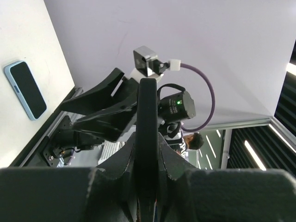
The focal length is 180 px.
Q: The case at (25, 90) — depth, in millimetres? Reply in plain English.
A: Looks like 459 millimeters.
Q: How far is it from the phone at (148, 116) over to the case at (25, 90), in millimetres? Reply in plain English.
A: Close to 477 millimeters.
Q: How much distance separates the camera from the phone at (148, 116), in millimetres? Reply in plain English.
A: It's roughly 106 millimeters from the lens.
